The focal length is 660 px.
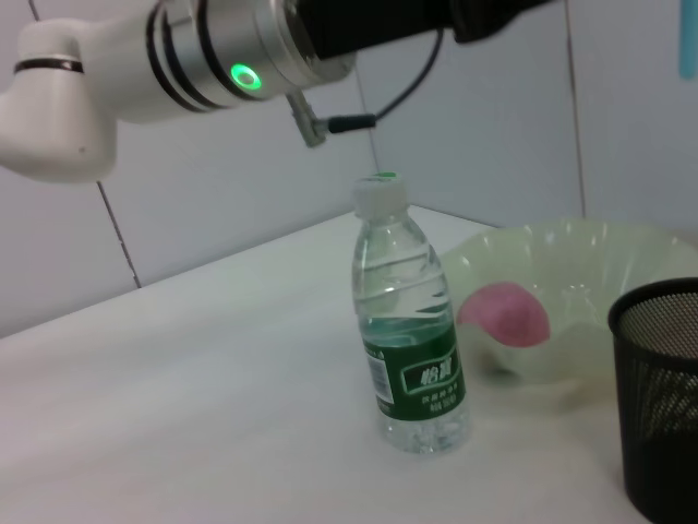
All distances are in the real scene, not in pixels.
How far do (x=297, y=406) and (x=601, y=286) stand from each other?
268mm

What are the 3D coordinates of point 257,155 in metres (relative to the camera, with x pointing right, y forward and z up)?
(-0.132, 0.888, 0.145)

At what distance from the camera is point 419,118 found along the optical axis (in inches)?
32.75

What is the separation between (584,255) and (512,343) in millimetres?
151

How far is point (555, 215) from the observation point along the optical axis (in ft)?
2.21

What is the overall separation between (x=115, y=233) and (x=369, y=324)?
0.53 m

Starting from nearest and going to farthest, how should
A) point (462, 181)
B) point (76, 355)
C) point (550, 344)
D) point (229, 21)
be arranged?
point (229, 21) < point (550, 344) < point (76, 355) < point (462, 181)

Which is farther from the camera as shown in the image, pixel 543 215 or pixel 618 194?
pixel 543 215

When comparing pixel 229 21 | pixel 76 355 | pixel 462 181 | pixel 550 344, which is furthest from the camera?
pixel 462 181

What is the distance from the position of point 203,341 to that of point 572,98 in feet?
1.36

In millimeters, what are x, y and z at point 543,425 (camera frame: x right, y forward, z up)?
(120, 426, -103)

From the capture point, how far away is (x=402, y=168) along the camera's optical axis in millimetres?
912

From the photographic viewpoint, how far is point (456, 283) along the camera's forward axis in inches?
22.30

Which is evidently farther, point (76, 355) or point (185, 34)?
point (76, 355)

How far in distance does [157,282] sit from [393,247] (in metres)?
0.55

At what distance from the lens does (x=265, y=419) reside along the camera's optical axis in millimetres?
498

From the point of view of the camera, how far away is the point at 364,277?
1.284 feet

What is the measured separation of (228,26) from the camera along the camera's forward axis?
1.150 feet

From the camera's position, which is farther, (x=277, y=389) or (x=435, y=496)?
(x=277, y=389)

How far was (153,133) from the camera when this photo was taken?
0.82m

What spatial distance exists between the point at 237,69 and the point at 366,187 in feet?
0.31

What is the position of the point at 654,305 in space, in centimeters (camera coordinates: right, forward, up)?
(15.7, 35.1, -2.2)

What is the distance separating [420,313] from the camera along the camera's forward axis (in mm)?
387
